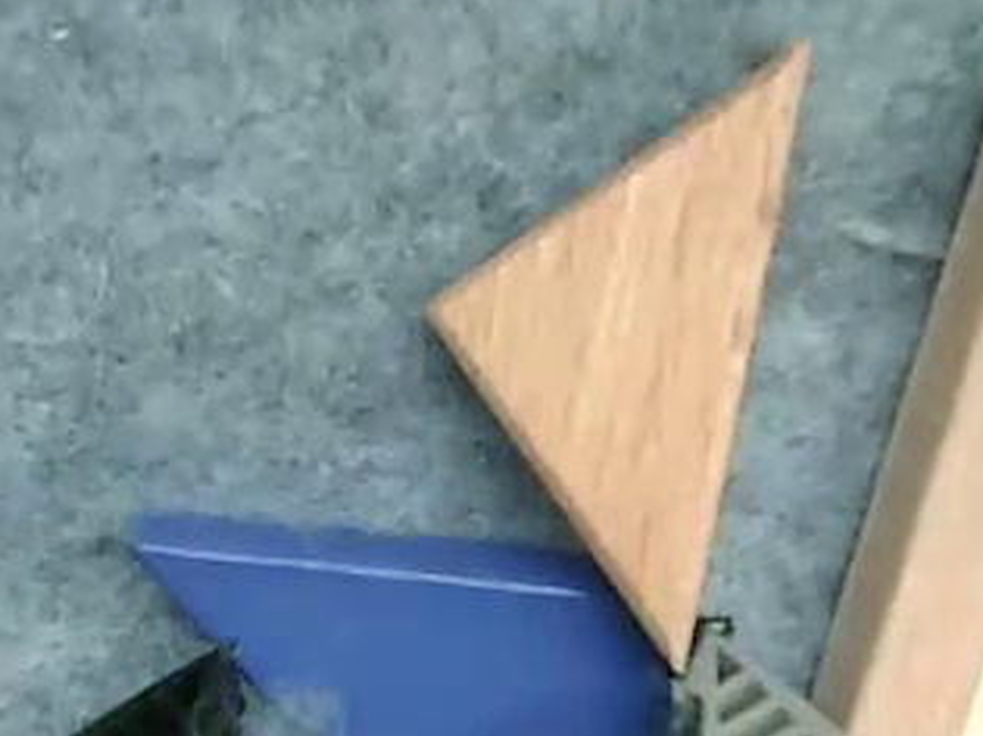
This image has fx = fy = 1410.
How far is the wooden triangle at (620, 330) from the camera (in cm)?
10.8
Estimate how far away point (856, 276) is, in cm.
11.6
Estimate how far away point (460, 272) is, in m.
0.12
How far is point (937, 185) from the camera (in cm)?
11.3
